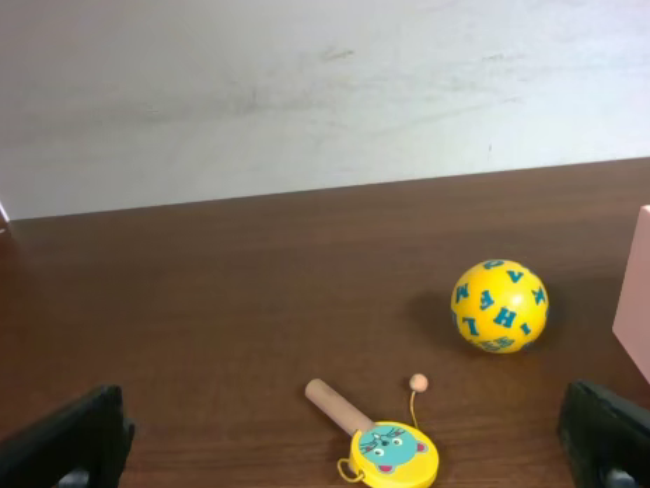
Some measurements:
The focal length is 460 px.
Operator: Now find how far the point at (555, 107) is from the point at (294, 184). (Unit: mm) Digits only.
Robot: 363
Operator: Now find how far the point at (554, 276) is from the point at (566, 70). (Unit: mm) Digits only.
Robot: 305
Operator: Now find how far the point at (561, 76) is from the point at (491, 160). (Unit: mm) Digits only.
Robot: 132
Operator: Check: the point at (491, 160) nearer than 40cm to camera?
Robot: No.
